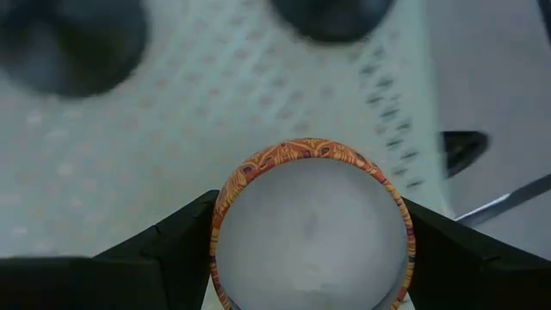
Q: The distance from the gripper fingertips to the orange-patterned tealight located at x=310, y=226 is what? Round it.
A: 3 cm, roughly.
